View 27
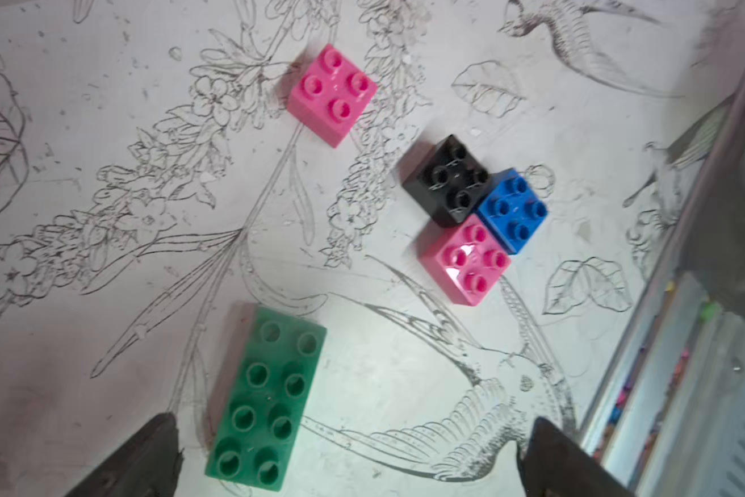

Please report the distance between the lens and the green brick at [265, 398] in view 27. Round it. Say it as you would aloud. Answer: sixteen centimetres
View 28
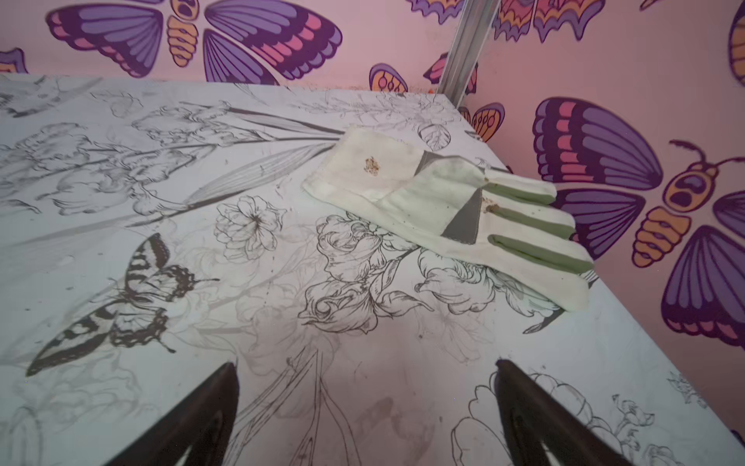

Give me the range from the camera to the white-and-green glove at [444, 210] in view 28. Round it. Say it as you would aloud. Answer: twenty-two centimetres
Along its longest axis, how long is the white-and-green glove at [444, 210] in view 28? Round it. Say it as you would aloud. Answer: twenty-six centimetres
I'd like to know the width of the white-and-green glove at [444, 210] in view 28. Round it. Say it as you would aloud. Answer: seven centimetres
